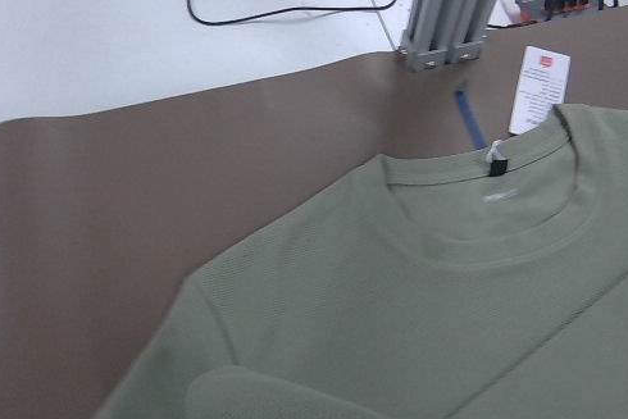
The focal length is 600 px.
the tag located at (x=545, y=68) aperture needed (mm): 41
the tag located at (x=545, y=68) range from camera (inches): 21
